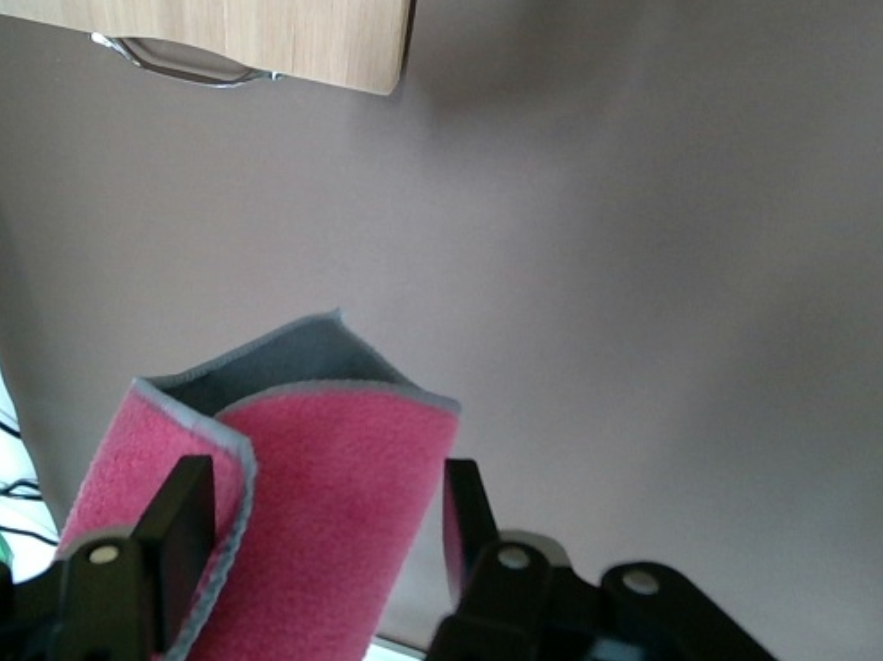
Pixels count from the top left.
What's the range from the camera to the folded cloth near x=321, y=509?
Options: 13.1 inches | 27.0 inches | 6.3 inches | 55.7 inches
=> 6.3 inches
